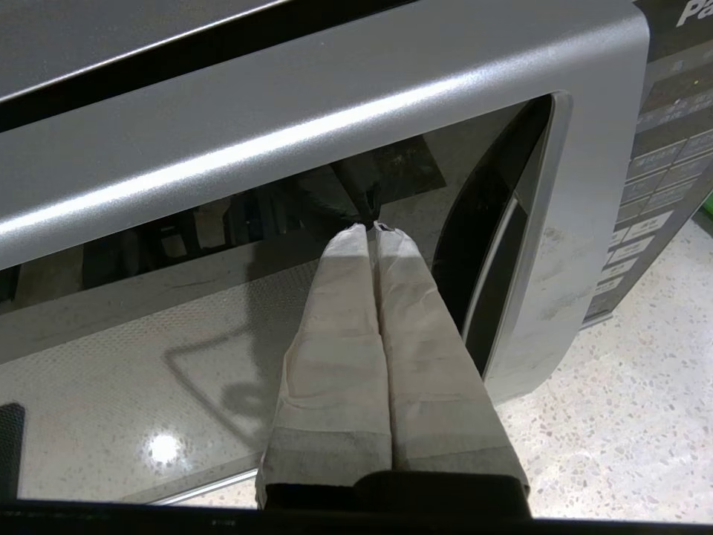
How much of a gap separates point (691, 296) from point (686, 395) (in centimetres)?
7.4

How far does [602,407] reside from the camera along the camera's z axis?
322 millimetres

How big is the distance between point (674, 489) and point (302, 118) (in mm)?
325

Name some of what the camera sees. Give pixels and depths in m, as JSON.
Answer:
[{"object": "button panel", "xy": [652, 186], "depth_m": 0.190}]

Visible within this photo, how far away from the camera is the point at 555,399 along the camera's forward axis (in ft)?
1.076

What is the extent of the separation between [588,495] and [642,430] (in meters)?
0.056

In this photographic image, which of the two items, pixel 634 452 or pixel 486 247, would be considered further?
pixel 634 452

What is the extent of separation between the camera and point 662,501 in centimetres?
29.1

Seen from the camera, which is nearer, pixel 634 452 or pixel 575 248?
pixel 575 248

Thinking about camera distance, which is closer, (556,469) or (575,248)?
(575,248)

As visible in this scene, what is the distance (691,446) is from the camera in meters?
0.304

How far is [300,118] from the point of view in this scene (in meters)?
0.097

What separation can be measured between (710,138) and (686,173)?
18mm

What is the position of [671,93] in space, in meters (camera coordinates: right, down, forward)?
(0.094, -0.052, 0.147)

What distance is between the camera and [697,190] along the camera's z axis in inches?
8.24

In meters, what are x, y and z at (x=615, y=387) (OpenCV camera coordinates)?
(0.172, 0.080, 0.327)

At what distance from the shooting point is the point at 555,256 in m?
0.156

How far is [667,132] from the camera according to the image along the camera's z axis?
163 mm
